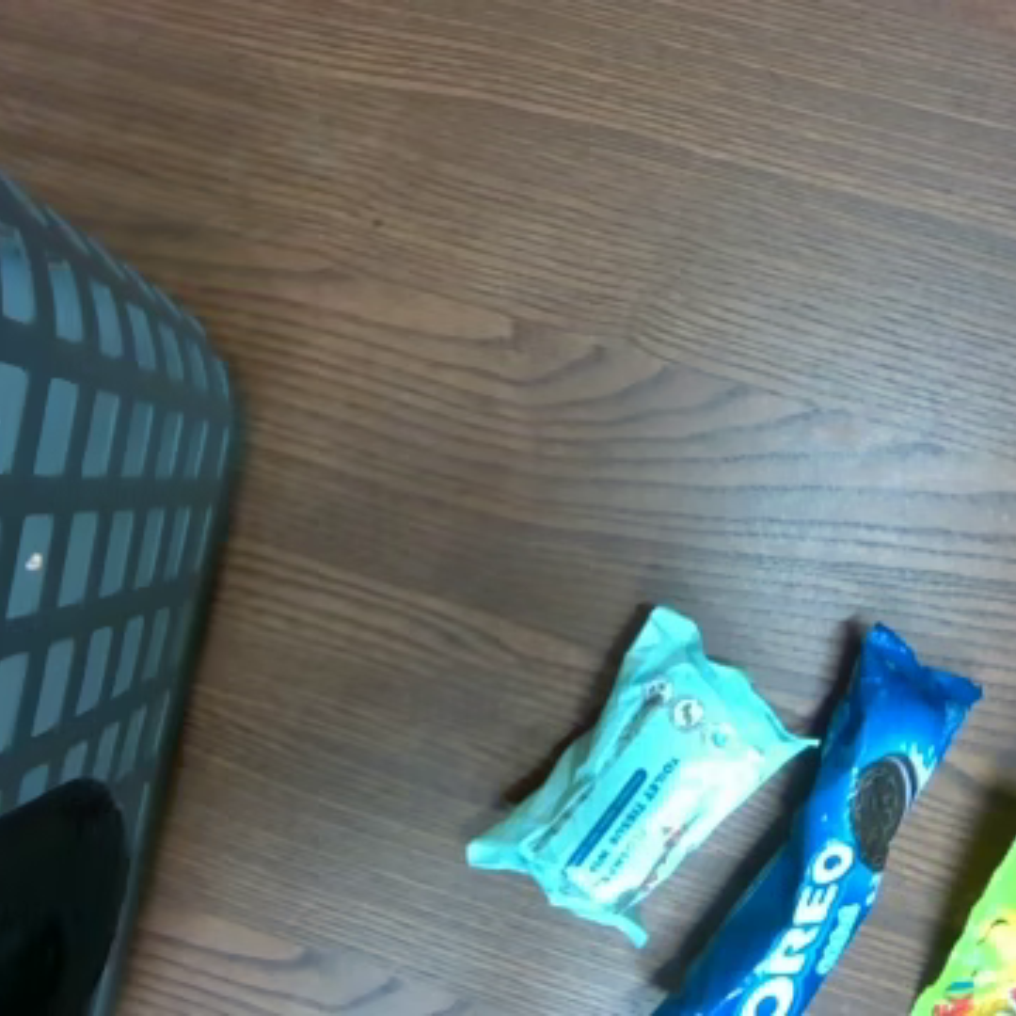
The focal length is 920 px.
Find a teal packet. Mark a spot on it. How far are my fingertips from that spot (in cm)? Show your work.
Where the fingertips would meet: at (586, 835), depth ≈ 9.5 cm
Teal packet: at (687, 743), depth ≈ 35.7 cm
Forward = object depth − fingertip depth = 35.7 − 9.5 = 26.2 cm
Right of the fingertips ≈ 3.7 cm
Down from the fingertips ≈ 5.7 cm
Straight-line distance = √(forward² + right² + down²) = √(26.2² + 3.7² + 5.7²) = 27.1 cm
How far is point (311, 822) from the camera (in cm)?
39.7
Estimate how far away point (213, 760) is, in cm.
39.9
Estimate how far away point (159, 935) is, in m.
0.401
